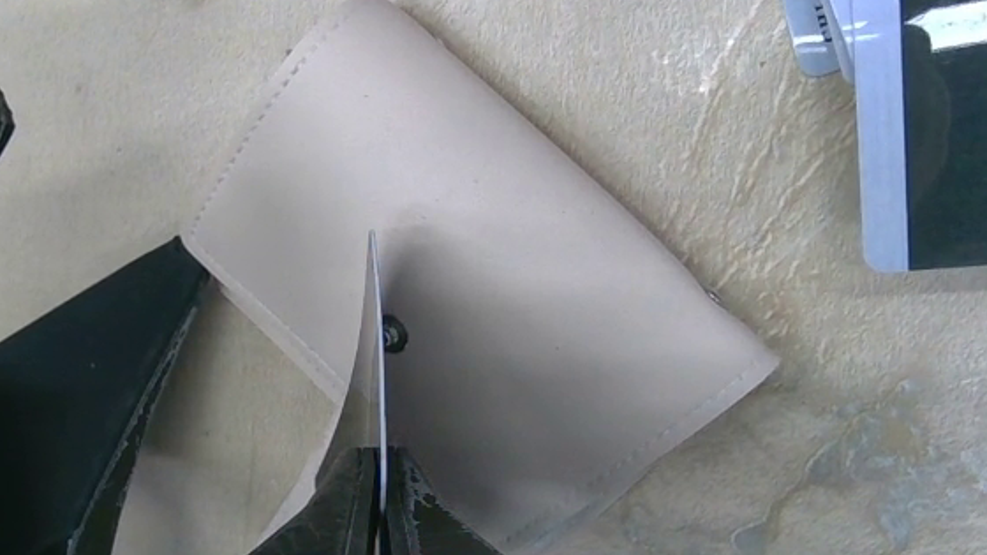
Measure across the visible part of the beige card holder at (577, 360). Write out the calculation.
True size ~ 10.5 cm
Edge pixels: (259, 107), (645, 466)
Size in the image = sqrt((645 - 259)**2 + (466 - 107)**2) = 527 px
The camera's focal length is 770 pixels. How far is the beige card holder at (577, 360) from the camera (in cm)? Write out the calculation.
Depth = focal length * true size / size in the image = 770 * 10.5 / 527 = 15.3 cm
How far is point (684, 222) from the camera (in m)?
0.14
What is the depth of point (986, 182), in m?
0.11
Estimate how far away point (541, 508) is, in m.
0.15
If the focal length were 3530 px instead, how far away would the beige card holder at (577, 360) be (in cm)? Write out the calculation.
Depth = focal length * true size / size in the image = 3530 * 10.5 / 527 = 70.3 cm
